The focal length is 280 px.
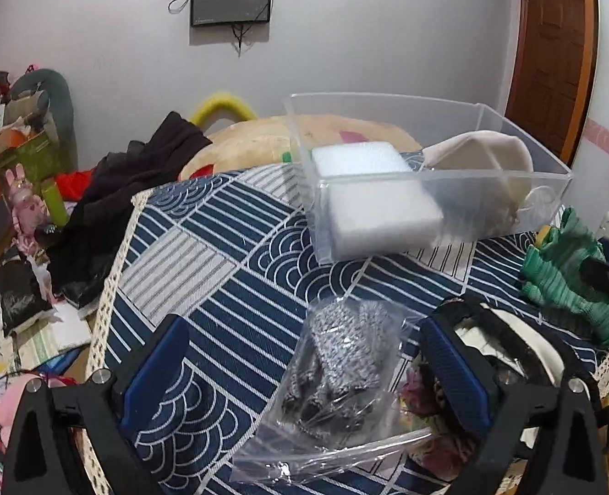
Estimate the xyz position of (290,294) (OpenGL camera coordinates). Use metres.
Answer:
(-0.009, -0.030, -0.178)

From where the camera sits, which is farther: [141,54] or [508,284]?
[141,54]

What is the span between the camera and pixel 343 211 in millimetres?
159

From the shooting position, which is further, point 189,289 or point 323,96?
point 323,96

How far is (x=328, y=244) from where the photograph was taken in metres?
0.18

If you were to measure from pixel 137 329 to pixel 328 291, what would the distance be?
0.13 metres

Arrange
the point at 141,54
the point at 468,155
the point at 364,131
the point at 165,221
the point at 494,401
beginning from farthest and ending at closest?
the point at 141,54 → the point at 364,131 → the point at 165,221 → the point at 468,155 → the point at 494,401

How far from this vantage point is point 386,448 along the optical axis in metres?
0.09

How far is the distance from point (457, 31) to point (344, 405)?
2.14 meters

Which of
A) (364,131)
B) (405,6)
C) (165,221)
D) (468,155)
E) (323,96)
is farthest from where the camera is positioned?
(405,6)

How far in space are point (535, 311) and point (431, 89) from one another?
1877mm

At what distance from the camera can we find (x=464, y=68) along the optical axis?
144.3 cm

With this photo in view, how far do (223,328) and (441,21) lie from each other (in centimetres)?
203.4

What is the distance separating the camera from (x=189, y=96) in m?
1.25

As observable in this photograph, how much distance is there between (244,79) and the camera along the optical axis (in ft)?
4.18

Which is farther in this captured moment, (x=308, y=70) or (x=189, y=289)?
(x=308, y=70)

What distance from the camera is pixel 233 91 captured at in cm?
130.1

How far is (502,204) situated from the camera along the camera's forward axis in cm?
17.7

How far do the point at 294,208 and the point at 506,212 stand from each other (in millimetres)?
181

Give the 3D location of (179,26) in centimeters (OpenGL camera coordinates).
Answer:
(-63.0, 110.0, -98.0)

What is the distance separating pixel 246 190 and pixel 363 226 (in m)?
0.12

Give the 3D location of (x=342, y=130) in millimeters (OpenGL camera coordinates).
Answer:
(40, 122, -276)

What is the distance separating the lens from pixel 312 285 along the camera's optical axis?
18.3cm
